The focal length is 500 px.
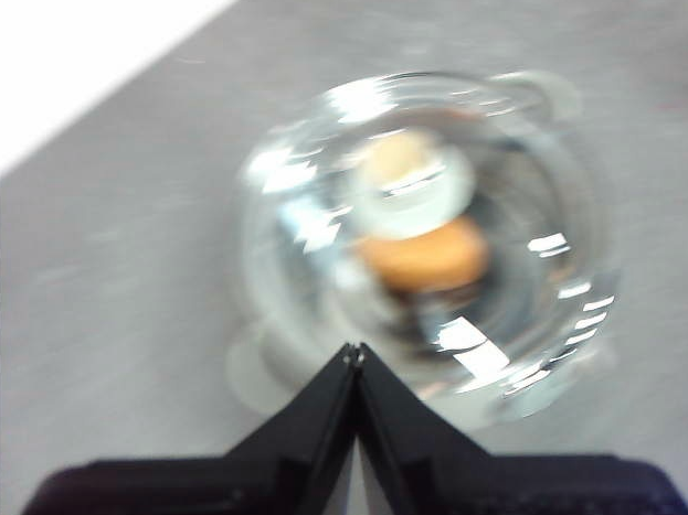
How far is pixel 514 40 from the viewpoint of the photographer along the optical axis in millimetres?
558

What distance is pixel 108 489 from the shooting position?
5.3 centimetres

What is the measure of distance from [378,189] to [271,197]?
0.390ft

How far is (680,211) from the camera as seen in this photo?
432mm

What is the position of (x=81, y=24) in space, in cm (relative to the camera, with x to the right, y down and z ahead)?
(-32.1, -28.5, 62.3)

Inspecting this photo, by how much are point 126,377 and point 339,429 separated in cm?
44.3

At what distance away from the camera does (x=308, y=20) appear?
0.65 m

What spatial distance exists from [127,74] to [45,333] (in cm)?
36.8

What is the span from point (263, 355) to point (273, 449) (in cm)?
39.0

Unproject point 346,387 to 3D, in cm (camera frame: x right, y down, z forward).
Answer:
(0.0, 2.8, 10.7)

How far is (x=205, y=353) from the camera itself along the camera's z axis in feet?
1.56

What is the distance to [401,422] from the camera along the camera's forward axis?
0.09 m

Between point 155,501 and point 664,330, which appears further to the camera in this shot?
point 664,330

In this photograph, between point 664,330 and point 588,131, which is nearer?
point 664,330

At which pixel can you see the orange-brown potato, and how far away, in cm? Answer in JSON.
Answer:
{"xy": [424, 257], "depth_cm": 35.6}

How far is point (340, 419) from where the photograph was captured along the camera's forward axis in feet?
0.33

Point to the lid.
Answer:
(315, 214)

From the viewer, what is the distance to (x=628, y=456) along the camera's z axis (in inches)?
14.17

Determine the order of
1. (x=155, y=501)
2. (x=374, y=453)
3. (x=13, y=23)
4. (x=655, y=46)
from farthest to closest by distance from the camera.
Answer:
(x=13, y=23) → (x=655, y=46) → (x=374, y=453) → (x=155, y=501)
